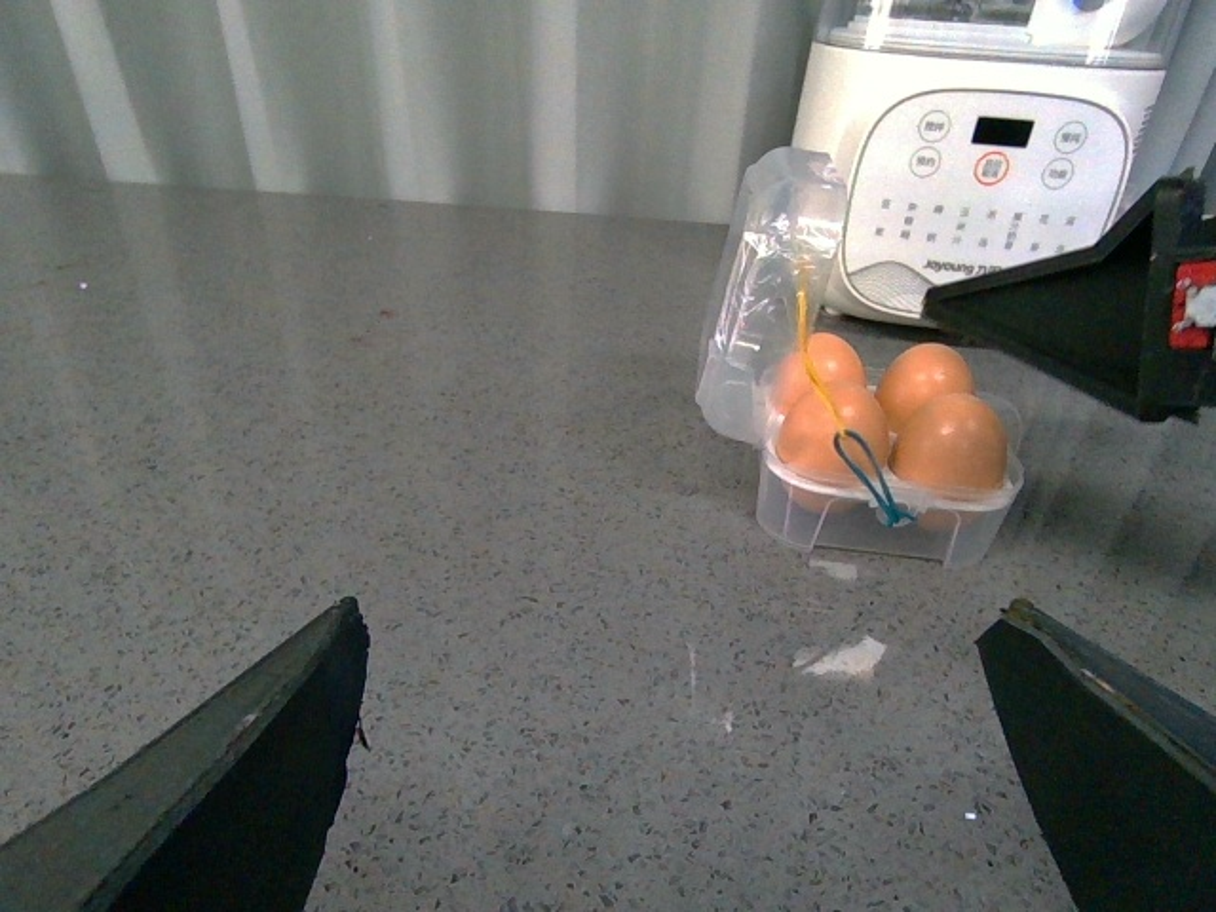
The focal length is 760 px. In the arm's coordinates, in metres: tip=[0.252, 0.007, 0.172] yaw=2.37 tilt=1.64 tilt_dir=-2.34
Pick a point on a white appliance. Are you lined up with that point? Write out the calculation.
White appliance: pixel (981, 124)
Going straight down, the gripper lands: below the image
Gap right in the image: about 0.202 m
Gap up in the image: about 0.385 m
Image right, in the arm's axes = (cos(yaw), sin(yaw)) = (cos(2.37), sin(2.37)) = (-0.717, 0.697)
Image up, in the arm's axes = (-sin(yaw), cos(yaw)) = (-0.697, -0.717)
Move = gap right * image right + gap up * image up = 0.202 * (-0.717, 0.697) + 0.385 * (-0.697, -0.717) = (-0.413, -0.135) m
Target = tip + move = (0.252, 0.007) + (-0.413, -0.135) = (-0.161, -0.128) m
Distance to move = sqrt((-0.413)^2 + (-0.135)^2) = 0.435 m
Lined up (within 0.02 m)? 0.435 >= 0.02, so no
